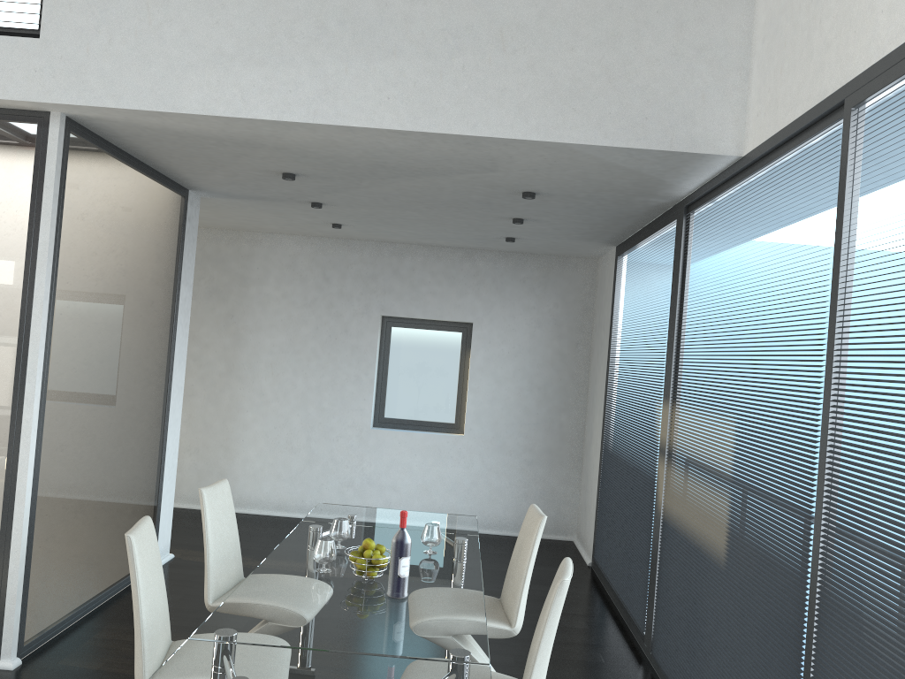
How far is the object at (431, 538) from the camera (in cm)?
369.9
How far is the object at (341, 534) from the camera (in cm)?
365.8
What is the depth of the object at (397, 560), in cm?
300.1
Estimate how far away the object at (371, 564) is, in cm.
319.5
